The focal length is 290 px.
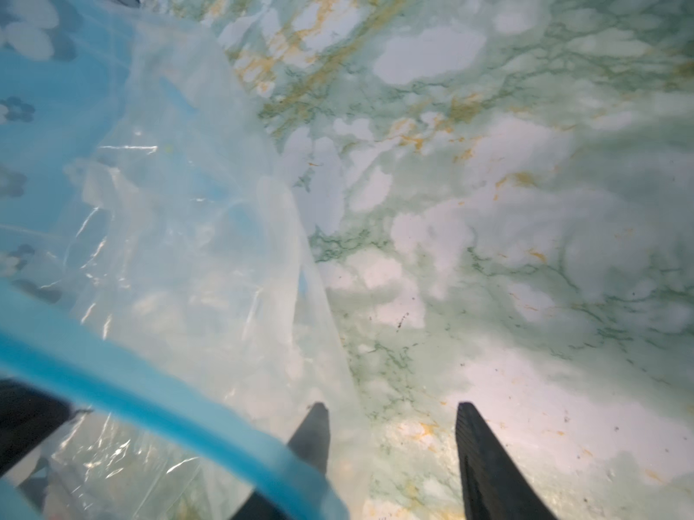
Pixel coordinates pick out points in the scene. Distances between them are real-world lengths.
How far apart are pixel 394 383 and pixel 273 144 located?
229 millimetres

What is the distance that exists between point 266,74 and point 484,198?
0.261 m

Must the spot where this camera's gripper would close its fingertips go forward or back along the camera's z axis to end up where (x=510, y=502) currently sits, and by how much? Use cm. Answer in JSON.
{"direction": "back", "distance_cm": 3.9}

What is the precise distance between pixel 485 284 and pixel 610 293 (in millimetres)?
59

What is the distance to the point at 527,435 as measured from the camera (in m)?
0.144

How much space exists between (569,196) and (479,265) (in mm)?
58

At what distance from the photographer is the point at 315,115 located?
0.261 metres

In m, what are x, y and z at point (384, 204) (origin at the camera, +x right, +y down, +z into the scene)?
(0.029, -0.038, 0.209)

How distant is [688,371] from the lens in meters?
0.110

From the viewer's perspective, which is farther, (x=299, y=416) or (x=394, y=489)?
(x=299, y=416)

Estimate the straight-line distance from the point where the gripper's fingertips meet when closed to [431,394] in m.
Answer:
0.095

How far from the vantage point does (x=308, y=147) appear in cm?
26.1

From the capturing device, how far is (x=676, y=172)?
11.7cm

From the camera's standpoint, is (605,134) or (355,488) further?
(355,488)

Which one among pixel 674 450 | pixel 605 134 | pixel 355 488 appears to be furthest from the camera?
pixel 355 488

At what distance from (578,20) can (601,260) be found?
12.9 cm

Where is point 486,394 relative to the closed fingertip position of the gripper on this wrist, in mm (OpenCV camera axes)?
(66, 22, 62)

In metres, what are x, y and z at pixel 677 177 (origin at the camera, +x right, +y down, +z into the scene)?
(0.156, -0.036, 0.117)

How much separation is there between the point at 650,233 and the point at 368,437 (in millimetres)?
196

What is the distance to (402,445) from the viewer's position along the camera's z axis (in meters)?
0.184

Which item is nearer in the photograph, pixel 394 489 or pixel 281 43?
pixel 394 489

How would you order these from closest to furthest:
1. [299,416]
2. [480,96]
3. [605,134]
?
[605,134], [480,96], [299,416]

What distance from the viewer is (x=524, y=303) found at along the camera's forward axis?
0.493ft

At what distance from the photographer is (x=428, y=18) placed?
204mm

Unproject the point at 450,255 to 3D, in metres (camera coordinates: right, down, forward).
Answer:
(0.067, -0.003, 0.177)

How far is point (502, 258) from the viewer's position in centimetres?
15.9

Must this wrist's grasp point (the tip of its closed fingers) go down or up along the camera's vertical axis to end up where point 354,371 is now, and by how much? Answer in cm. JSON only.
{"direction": "down", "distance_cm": 2.5}
